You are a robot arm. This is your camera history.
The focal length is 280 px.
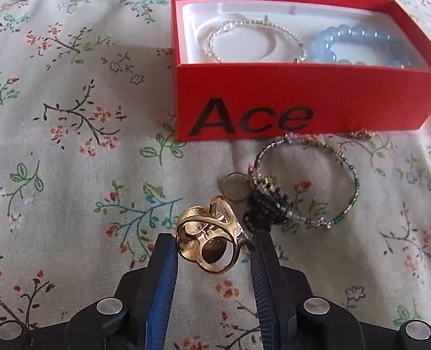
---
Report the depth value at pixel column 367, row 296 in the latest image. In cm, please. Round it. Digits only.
14

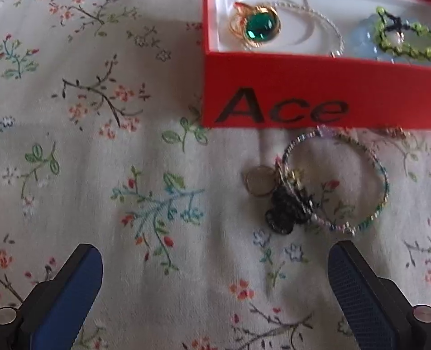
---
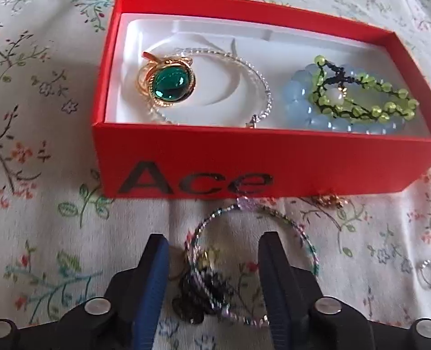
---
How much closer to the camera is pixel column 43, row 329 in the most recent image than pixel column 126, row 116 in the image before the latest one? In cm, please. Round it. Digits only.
11

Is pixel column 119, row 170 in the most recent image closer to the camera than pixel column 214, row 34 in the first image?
yes

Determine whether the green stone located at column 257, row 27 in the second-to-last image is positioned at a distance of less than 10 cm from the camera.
no

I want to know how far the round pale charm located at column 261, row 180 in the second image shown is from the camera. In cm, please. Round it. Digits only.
17

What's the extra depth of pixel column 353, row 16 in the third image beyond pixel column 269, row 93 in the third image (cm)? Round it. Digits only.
15

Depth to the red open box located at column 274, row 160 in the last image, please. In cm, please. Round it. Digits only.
14

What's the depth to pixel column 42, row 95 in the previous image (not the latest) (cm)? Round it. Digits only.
18

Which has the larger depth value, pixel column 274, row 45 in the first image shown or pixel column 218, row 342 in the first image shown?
pixel column 274, row 45 in the first image shown

